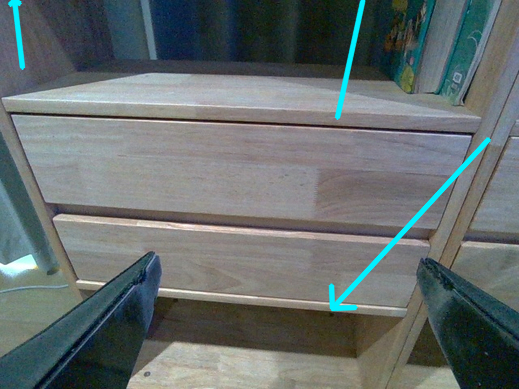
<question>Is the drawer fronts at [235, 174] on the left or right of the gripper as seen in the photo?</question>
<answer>left</answer>
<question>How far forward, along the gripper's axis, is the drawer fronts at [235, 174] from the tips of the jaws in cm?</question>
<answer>29.0</answer>
